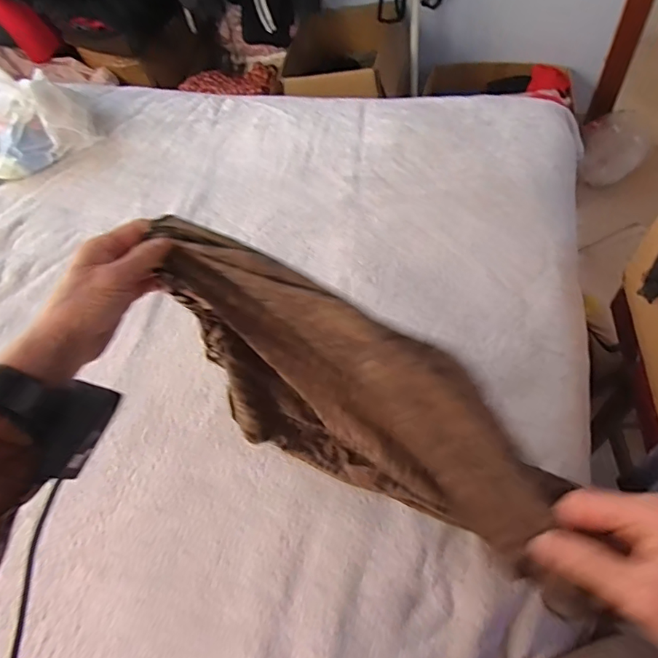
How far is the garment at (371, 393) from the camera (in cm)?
45.2
